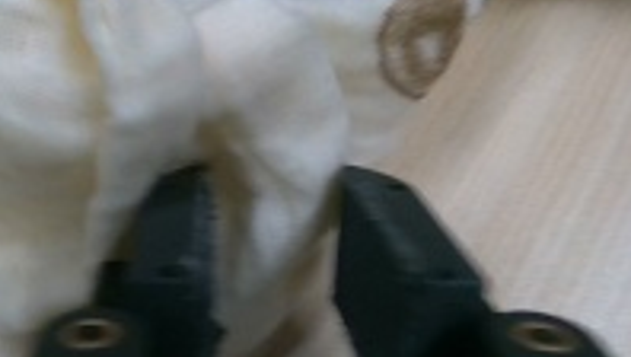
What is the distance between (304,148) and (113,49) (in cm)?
2.9

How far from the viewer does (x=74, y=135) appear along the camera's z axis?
82 millimetres

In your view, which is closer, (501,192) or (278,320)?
(278,320)

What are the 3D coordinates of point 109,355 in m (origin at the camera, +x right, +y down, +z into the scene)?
(-0.020, 0.017, 0.064)

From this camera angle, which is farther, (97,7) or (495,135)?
(495,135)

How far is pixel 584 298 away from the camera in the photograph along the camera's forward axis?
12.9 cm

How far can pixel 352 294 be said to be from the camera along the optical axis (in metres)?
0.092

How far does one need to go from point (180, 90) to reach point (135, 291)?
26 millimetres

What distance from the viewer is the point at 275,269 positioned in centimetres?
9.7

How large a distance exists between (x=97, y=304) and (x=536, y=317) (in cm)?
4.8

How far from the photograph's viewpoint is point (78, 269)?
0.301 feet

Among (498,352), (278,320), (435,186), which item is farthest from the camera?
(435,186)

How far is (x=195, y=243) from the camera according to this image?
0.077m

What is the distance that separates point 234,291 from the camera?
3.76 inches

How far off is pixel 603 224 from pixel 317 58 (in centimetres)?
7.2

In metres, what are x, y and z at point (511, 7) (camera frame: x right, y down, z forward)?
(0.042, -0.037, 0.159)

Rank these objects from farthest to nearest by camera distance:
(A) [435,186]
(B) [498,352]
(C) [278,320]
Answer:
(A) [435,186]
(C) [278,320]
(B) [498,352]

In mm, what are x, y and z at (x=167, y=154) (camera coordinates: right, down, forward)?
(-19, -3, 88)

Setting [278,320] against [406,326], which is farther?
[278,320]

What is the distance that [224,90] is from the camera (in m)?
0.088

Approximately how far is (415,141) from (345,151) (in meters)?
0.040

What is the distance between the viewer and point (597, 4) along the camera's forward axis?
6.37 inches

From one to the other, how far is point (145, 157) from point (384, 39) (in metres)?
0.041
